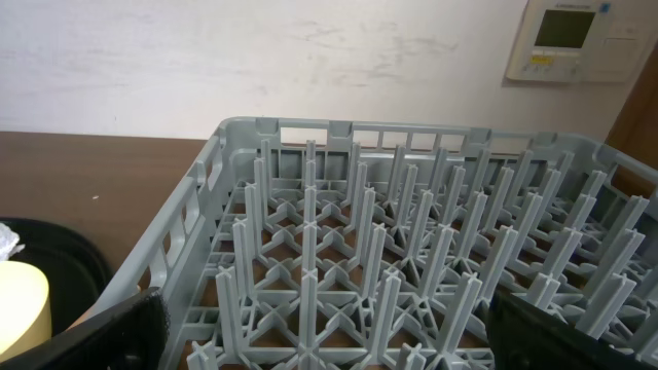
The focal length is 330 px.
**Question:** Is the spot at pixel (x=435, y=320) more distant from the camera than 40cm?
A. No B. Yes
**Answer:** A.

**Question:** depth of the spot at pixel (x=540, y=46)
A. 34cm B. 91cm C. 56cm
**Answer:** C.

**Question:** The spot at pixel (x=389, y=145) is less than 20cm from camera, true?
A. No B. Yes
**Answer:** A.

